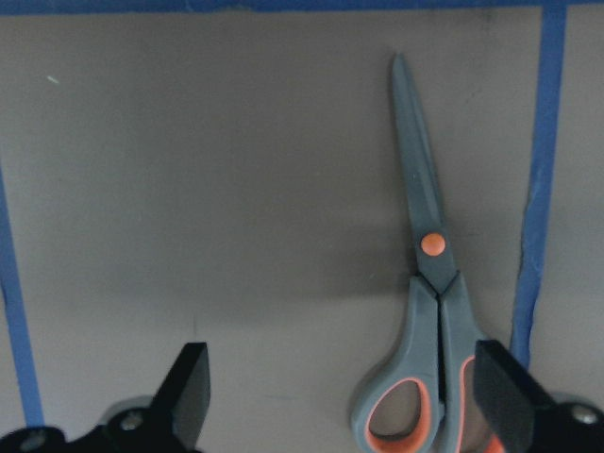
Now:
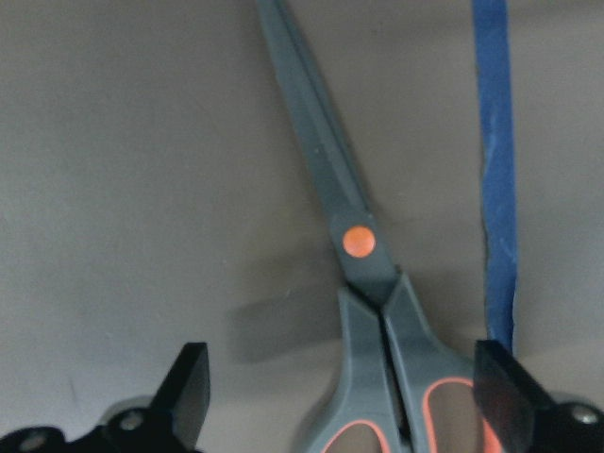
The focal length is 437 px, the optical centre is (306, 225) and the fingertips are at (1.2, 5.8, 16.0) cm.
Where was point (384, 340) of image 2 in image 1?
[439, 320]
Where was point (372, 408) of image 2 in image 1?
[422, 370]
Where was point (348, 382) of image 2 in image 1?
[408, 346]
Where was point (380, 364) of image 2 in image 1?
[434, 337]
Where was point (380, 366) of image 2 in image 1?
[433, 338]
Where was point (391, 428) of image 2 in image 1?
[434, 388]
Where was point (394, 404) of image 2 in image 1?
[439, 370]
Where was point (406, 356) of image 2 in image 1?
[453, 334]
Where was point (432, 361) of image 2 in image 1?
[470, 341]
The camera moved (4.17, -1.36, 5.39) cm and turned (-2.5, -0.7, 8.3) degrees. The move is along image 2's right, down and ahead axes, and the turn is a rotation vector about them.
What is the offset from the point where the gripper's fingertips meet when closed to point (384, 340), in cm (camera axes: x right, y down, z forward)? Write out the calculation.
Match in image 1: (439, 320)
Lens distortion: small
Without the rotation = (439, 320) rotated by (2.5, 0.7, -8.3) degrees = (455, 280)
Shift in x = 455 − 384 = 71 px
Pixels from centre = 455 − 306 = 149 px
Depth = (focal length × move right − pixels from centre × move ahead) ÷ shift = (437 × 4.17 − 149 × 5.39) ÷ 71 = (1822.29 − 803.11) ÷ 71 = 1019.18 ÷ 71 = 14.4 cm
Right of the camera = (x − centre x) × depth ÷ focal length = (384 − 306) × 14.4 ÷ 437 = 2.6 cm
Down from the camera = (y − centre y) × depth ÷ focal length = (340 − 225) × 14.4 ÷ 437 = 3.8 cm
From the fingertips = (right, down, depth) − fingertips = (2.6, 3.8, 14.4) − (1.2, 5.8, 16.0) = (1.4, -2.0, -1.6) cm
Between the fingers? no
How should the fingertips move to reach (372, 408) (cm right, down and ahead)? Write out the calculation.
Match in image 1: (422, 370)
Lens distortion: small
Without the rotation = (422, 370) rotated by (2.5, 0.7, -8.3) degrees = (444, 331)
Shift in y = 331 − 408 = -77 px
Pixels from centre = 331 − 225 = 106 px
Depth = (focal length × move down − pixels from centre × move ahead) ÷ shift = (437 × (-1.36) − 106 × 5.39) ÷ (-77) = (-594.32 − 571.34) ÷ (-77) = -1165.66 ÷ (-77) = 15.1 cm
Right of the camera = (x − centre x) × depth ÷ focal length = (372 − 306) × 15.1 ÷ 437 = 2.3 cm
Down from the camera = (y − centre y) × depth ÷ focal length = (408 − 225) × 15.1 ÷ 437 = 6.3 cm
From the fingertips = (right, down, depth) − fingertips = (2.3, 6.3, 15.1) − (1.2, 5.8, 16.0) = (1.1, 0.5, -0.9) cm
Between the fingers? yes
